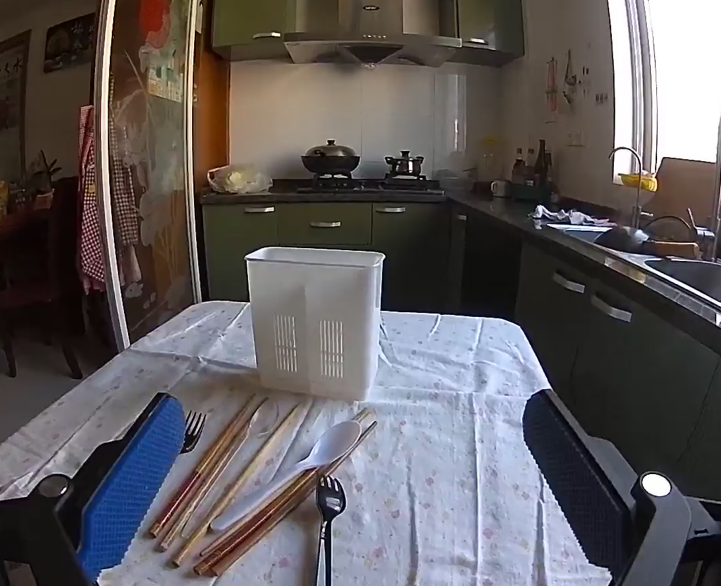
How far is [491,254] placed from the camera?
1476mm

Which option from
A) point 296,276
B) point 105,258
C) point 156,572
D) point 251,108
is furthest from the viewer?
point 251,108

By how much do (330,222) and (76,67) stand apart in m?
2.285

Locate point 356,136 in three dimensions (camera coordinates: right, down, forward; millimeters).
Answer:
(-24, -965, 2445)

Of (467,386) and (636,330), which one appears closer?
(467,386)

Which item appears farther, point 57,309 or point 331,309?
point 57,309

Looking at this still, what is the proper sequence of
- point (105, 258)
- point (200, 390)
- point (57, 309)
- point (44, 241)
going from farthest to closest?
1. point (44, 241)
2. point (57, 309)
3. point (105, 258)
4. point (200, 390)

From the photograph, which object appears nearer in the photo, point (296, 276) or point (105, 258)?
point (296, 276)

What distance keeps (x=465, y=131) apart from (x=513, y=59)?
22.89 inches

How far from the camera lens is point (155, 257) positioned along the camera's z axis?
156.2 centimetres

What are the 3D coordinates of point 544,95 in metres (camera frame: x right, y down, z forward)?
(1.006, -1.065, 1.919)

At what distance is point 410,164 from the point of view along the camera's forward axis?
2215 millimetres

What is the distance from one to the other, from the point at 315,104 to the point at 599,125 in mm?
1647

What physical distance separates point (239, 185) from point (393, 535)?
2.020 metres

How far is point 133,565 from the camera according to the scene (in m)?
0.222

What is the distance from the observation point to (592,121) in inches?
60.60

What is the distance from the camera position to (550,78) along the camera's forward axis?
1820mm

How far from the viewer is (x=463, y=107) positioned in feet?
7.932

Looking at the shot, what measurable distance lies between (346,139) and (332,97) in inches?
11.24

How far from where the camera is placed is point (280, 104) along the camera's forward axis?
235.9 cm

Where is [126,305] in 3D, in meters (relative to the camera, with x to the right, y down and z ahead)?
(-0.828, 0.049, 1.308)

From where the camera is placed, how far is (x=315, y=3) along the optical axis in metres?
2.138

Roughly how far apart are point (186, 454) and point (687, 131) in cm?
171.5
